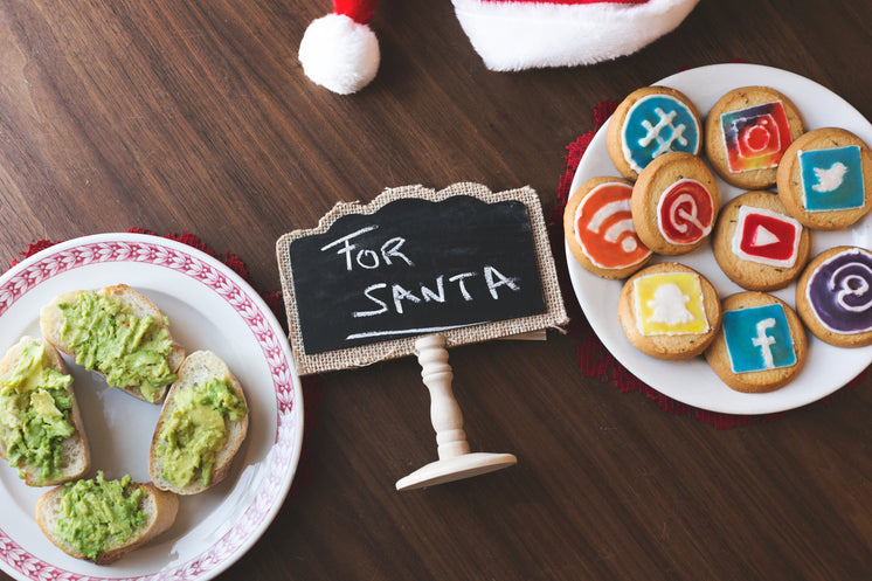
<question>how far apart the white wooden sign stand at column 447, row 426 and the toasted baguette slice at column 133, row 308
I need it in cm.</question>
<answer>19.8</answer>
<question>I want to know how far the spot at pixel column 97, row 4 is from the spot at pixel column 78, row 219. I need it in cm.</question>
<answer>13.5</answer>
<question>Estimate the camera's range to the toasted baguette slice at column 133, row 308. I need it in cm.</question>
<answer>49.8</answer>
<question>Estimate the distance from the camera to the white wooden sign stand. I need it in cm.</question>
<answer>47.7</answer>
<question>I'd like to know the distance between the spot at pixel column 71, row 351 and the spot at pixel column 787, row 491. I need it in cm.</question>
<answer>43.6</answer>
